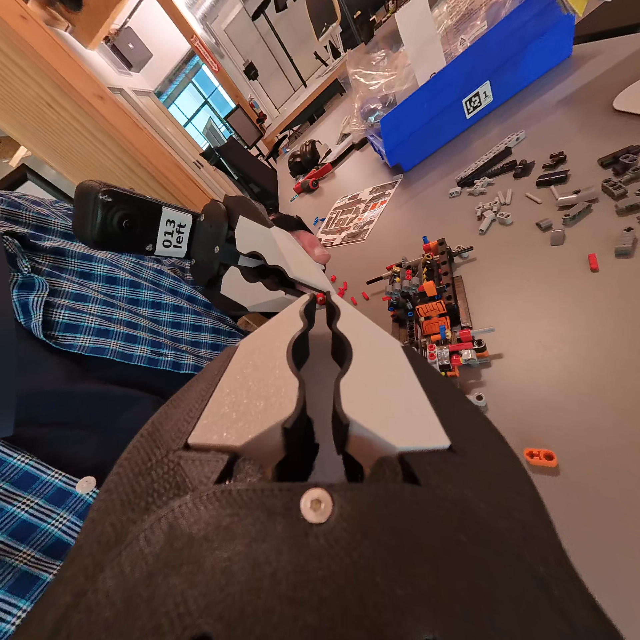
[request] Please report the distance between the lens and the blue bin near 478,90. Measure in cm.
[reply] about 41 centimeters
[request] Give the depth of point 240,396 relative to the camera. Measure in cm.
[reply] about 8 centimeters
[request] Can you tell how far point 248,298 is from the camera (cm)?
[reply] about 19 centimeters
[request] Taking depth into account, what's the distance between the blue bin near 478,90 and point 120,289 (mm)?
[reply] about 569 millimeters
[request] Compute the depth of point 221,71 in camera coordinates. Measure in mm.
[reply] about 4017 millimeters
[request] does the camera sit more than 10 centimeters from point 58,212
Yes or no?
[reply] yes
